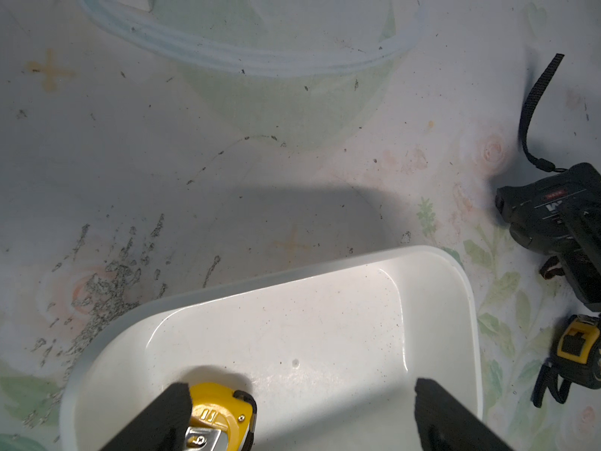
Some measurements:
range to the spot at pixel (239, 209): 19.1 centimeters
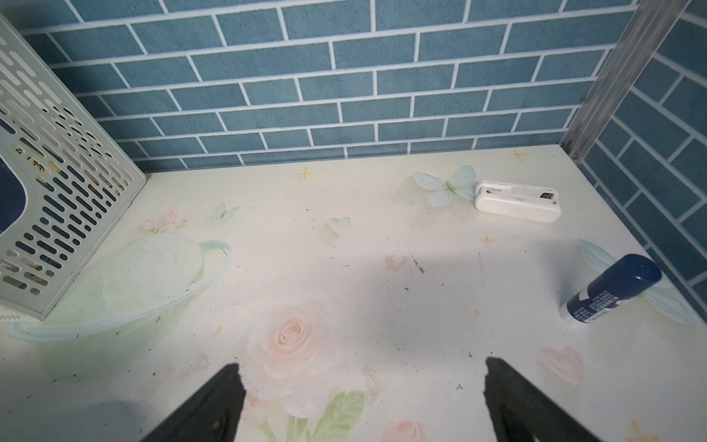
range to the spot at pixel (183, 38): 36.1 centimeters
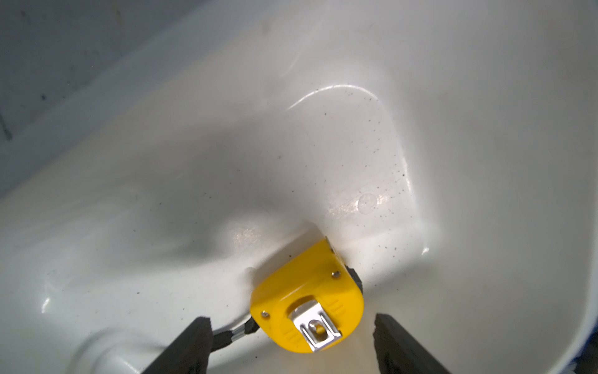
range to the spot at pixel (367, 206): 11.7 centimeters
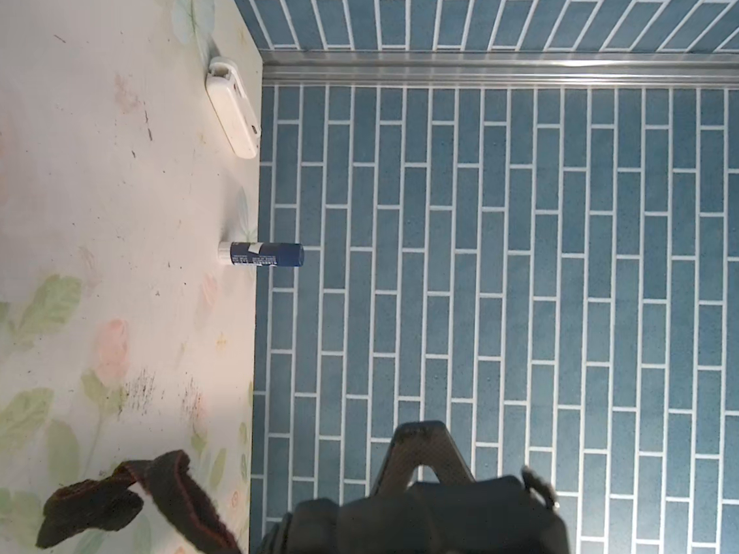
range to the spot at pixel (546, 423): 63.9 centimeters
